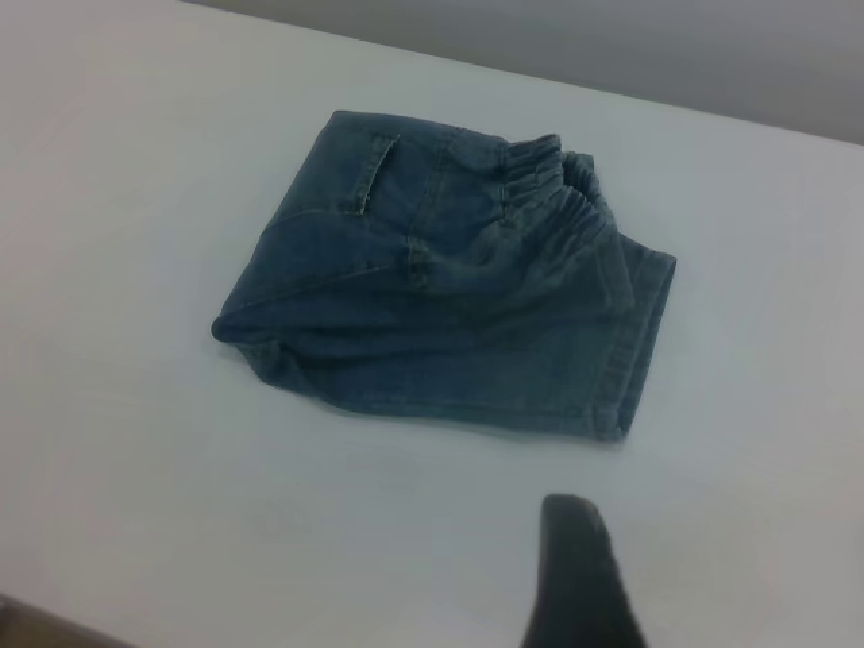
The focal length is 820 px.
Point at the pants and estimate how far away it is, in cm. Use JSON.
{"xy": [446, 311], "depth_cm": 53.0}
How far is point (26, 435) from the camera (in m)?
0.518
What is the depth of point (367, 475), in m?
0.499
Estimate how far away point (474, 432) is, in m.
0.520
